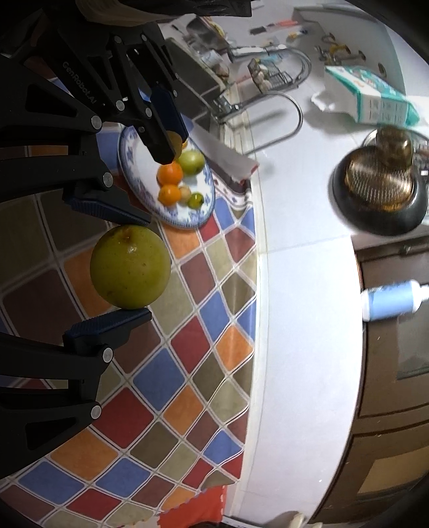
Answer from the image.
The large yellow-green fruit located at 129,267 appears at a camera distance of 0.10 m.
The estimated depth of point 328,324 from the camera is 0.30 m.
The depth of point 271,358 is 0.35 m.
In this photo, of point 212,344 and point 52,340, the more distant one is point 212,344.
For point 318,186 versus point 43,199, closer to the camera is point 43,199.
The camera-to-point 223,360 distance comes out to 0.34 m.
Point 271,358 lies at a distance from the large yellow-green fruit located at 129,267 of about 0.35 m.
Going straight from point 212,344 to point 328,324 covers 0.21 m.
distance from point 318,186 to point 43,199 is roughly 0.50 m
